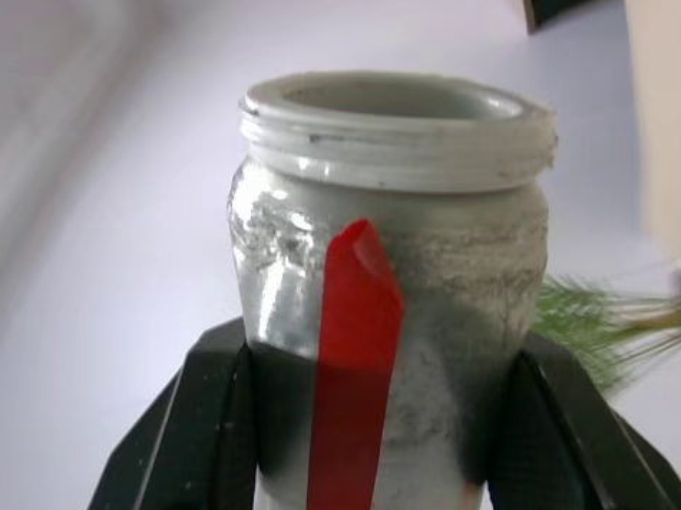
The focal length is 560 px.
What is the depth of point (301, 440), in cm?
7.5
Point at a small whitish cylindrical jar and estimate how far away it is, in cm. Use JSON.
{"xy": [435, 159], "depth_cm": 6.1}
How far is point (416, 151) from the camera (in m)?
0.061
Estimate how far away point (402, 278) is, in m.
0.065
